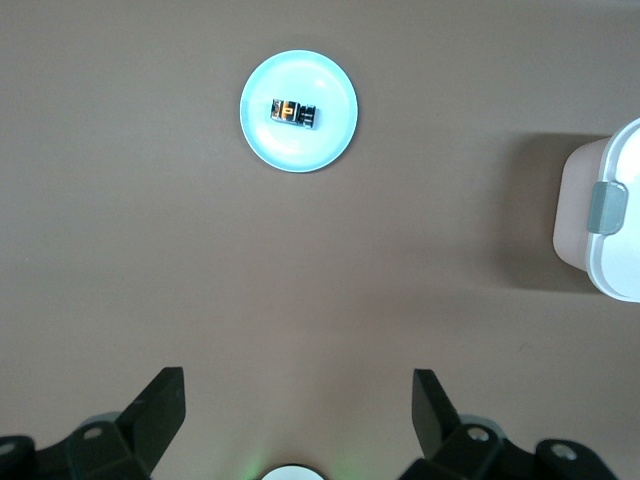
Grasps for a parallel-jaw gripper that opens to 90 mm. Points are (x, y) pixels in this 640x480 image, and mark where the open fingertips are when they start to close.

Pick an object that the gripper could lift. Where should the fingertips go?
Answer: [[291, 132], [297, 98]]

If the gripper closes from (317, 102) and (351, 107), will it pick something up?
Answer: No

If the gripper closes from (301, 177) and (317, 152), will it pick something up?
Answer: No

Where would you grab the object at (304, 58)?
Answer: [[323, 100], [355, 81]]

